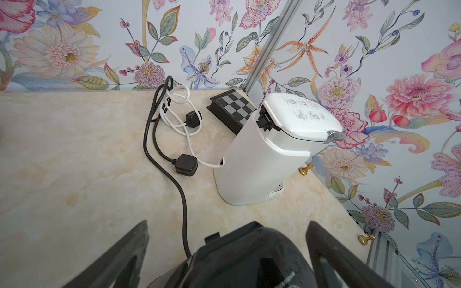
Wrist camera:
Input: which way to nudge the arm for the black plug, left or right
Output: Left
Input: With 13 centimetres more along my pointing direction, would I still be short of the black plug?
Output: Yes
